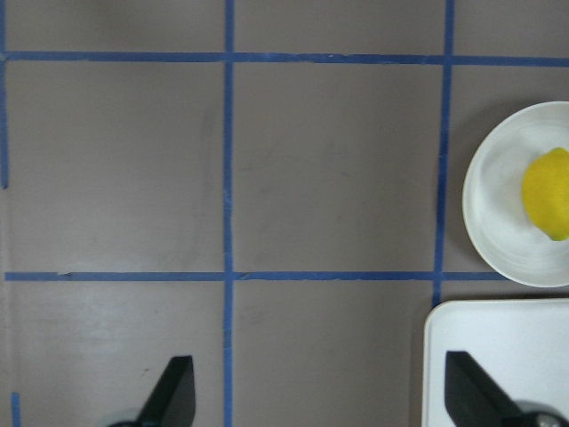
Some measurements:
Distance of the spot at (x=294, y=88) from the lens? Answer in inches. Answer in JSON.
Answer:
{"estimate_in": 17.6}
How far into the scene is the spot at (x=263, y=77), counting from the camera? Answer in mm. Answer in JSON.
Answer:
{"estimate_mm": 446}
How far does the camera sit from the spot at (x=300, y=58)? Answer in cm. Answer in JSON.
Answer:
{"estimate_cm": 44.5}
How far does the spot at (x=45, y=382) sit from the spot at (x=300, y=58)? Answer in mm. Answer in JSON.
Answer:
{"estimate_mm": 467}
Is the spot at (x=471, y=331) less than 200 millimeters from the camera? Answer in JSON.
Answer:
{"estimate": false}
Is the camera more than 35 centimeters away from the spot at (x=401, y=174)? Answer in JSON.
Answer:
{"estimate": true}
